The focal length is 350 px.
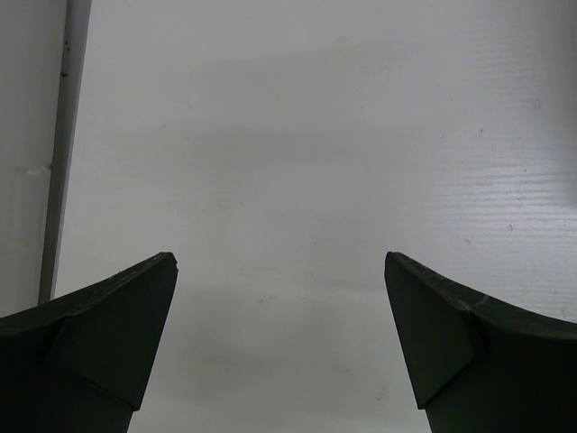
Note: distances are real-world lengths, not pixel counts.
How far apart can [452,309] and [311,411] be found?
175 mm

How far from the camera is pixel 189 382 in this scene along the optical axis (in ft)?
0.846

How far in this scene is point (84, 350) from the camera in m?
0.087

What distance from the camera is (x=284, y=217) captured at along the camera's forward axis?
0.250 m

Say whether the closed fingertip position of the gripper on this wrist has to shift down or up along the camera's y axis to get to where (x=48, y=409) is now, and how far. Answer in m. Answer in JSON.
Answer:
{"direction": "down", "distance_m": 0.024}

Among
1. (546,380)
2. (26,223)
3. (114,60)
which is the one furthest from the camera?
(26,223)

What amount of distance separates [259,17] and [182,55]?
73 millimetres

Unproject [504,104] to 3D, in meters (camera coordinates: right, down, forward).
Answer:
(0.130, -0.072, 0.213)

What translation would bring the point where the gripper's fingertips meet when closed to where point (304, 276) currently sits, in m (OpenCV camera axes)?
(0.015, 0.021, 0.091)

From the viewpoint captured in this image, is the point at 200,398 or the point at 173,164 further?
the point at 173,164

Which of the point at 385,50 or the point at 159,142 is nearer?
the point at 385,50

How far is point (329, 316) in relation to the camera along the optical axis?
23.1 cm

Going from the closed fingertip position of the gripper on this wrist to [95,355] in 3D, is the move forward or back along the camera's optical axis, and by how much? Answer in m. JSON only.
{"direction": "back", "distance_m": 0.058}

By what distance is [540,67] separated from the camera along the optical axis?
210 mm

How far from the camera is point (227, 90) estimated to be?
278 millimetres

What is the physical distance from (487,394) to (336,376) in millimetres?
165

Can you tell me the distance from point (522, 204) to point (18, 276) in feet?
1.507

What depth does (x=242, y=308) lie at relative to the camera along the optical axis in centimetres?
25.2

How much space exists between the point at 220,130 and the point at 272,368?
180mm

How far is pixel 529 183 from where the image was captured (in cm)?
20.4

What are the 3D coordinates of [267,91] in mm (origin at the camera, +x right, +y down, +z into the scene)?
(-18, -98, 267)

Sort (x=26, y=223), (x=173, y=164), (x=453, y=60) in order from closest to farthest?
(x=453, y=60)
(x=173, y=164)
(x=26, y=223)

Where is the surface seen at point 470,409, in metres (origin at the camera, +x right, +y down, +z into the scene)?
(0.041, 0.043, 0.080)

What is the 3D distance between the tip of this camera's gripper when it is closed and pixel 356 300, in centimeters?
9.8

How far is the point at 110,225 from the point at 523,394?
1.014 feet

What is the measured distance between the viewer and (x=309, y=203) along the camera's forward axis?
0.245 m

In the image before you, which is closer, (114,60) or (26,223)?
(114,60)
